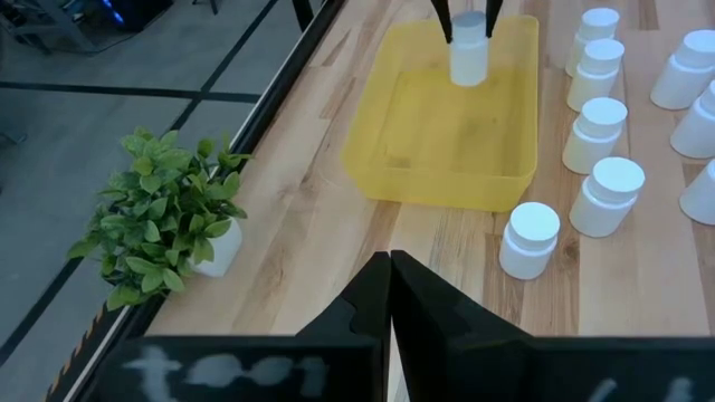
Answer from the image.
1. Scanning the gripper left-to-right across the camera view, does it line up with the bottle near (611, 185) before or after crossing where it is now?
after
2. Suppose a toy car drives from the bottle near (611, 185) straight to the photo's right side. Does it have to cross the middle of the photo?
no
